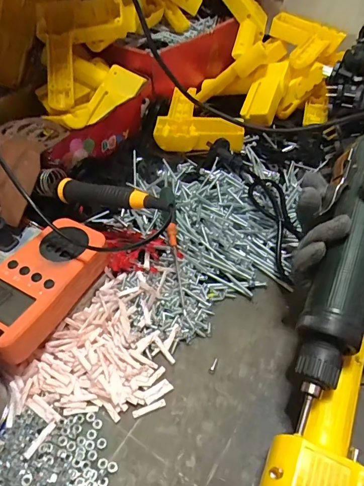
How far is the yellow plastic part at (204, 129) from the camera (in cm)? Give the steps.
Opposite edges: (169, 105), (242, 149)
True span ≈ 11.9 cm
Span in pixels = √((242 − 169)² + (149 − 105)²) = 85 px
Focal length ≈ 380 px
Distance = focal length × true span ÷ span in pixels = 380 × 11.9 ÷ 85 = 53.2 cm
